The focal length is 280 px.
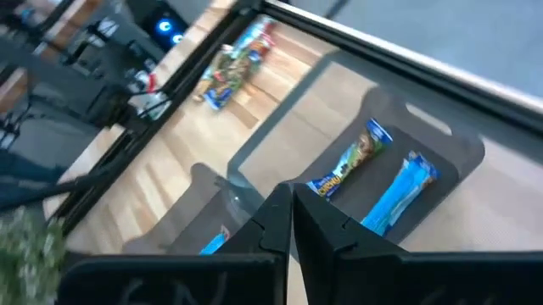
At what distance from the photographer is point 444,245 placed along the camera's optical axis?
0.305 metres

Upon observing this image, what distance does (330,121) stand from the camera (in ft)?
1.411

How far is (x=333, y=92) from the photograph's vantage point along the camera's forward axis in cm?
44.7

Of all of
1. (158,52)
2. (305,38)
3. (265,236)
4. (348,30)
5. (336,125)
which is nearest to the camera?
(265,236)

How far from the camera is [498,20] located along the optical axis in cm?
119.7

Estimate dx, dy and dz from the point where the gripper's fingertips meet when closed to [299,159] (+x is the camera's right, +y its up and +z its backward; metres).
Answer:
(0.035, 0.004, -0.319)

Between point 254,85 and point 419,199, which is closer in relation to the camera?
point 419,199

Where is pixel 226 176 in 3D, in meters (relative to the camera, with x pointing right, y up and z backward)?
(-0.075, -0.045, -0.479)

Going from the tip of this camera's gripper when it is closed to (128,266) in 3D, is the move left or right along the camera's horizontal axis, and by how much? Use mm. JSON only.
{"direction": "left", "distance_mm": 28}

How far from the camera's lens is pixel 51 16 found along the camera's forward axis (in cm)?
125.7

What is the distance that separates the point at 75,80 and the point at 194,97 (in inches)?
8.46

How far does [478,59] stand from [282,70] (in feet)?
3.647

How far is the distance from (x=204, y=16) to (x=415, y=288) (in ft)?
2.574

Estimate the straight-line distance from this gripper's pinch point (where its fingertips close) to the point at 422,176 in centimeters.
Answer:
26.7

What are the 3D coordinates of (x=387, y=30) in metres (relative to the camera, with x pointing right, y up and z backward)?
(0.610, 0.623, -1.435)

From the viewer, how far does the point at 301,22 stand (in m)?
0.531

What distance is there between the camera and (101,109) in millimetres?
513

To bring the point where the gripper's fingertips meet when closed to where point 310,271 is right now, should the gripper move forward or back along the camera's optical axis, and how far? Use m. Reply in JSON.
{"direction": "back", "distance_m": 0.028}

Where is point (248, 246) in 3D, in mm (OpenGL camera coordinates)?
(-5, -21, -61)

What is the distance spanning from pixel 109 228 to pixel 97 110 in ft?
0.793

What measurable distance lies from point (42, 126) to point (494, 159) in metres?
1.871

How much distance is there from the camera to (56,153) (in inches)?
60.74

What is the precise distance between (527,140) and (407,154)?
0.122m

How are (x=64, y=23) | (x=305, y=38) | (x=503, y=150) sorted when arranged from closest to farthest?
(x=503, y=150) → (x=305, y=38) → (x=64, y=23)

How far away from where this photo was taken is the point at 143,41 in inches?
64.12

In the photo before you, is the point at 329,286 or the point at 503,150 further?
the point at 503,150

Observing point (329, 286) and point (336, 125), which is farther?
point (336, 125)
